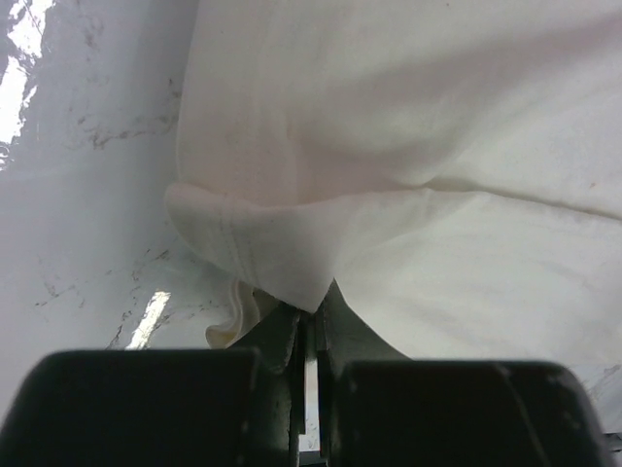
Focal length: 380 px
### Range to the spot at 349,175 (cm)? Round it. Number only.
13

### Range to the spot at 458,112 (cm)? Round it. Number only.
13

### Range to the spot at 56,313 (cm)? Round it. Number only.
12

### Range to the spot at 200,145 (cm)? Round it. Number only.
11

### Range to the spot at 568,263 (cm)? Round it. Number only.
22

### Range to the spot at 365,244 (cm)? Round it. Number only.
15

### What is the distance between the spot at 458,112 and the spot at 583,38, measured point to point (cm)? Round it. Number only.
5

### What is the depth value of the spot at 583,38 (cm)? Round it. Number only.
14

